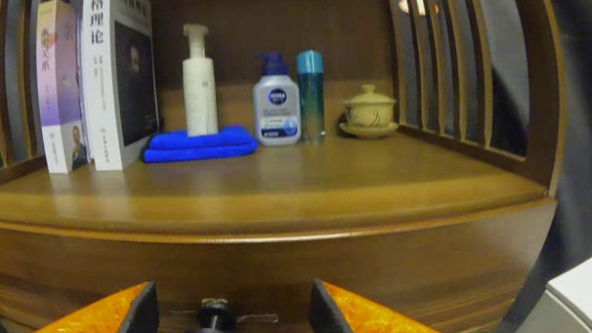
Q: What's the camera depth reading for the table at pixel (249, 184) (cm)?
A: 26.2 cm.
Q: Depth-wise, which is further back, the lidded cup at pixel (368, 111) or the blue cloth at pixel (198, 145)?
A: My answer is the lidded cup.
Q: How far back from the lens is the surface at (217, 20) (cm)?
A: That's 45.9 cm.
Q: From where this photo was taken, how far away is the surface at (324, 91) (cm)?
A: Estimated at 50.6 cm.
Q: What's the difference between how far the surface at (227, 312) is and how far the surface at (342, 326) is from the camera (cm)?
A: 7.0 cm more distance.
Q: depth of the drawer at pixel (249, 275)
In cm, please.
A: Looks like 18.0 cm.
